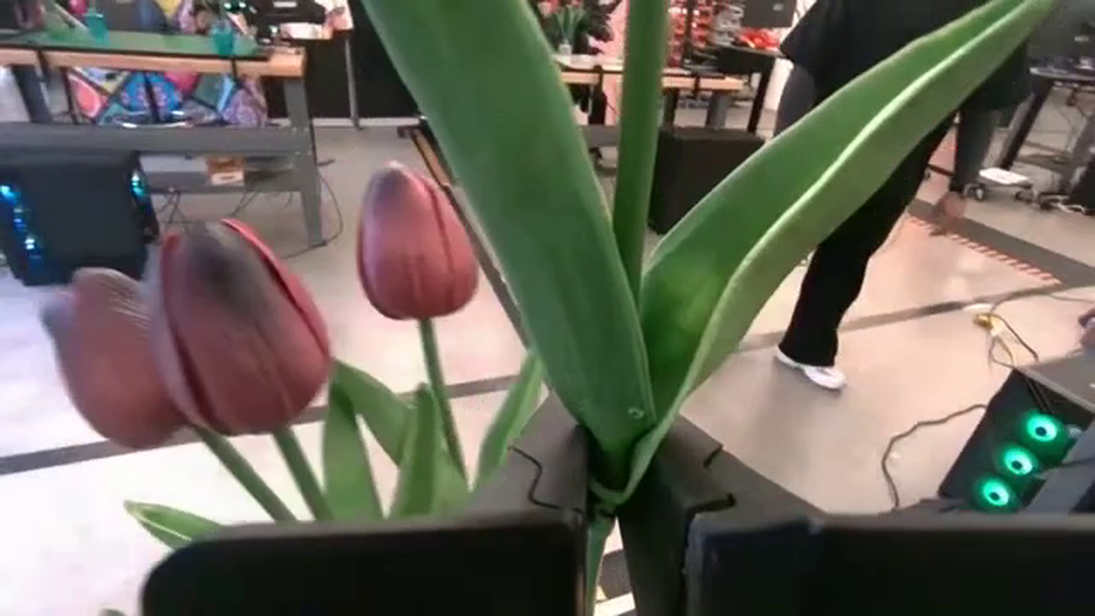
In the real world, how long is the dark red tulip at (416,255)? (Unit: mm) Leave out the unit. 45
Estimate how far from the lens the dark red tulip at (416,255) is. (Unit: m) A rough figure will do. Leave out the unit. 0.16
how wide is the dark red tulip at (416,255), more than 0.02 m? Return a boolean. True
